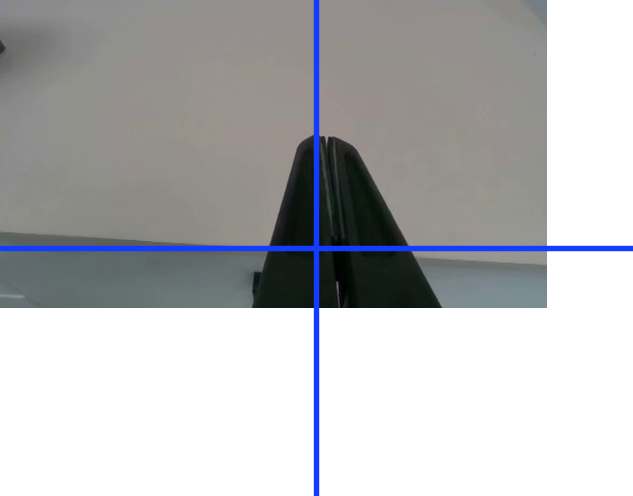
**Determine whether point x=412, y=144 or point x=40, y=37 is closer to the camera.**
point x=412, y=144

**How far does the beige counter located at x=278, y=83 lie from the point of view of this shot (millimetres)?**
452

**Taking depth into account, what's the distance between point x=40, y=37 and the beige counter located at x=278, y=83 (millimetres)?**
333

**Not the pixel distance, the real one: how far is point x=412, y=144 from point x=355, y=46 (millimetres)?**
192

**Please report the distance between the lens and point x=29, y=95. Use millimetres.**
429

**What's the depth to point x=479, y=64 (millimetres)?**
484

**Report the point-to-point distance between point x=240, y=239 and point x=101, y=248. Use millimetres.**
126

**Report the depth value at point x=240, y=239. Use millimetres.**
321

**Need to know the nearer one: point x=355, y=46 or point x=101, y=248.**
point x=101, y=248

